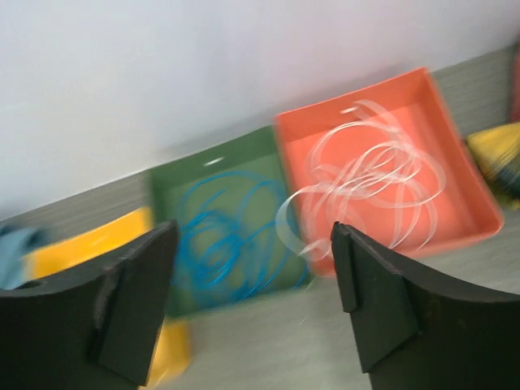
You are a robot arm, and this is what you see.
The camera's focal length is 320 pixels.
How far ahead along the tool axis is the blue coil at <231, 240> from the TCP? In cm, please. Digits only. 14.0
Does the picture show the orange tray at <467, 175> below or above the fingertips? above
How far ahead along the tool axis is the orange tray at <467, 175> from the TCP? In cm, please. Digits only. 14.3
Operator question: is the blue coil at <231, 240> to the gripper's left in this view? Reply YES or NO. YES
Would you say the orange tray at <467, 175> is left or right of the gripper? right
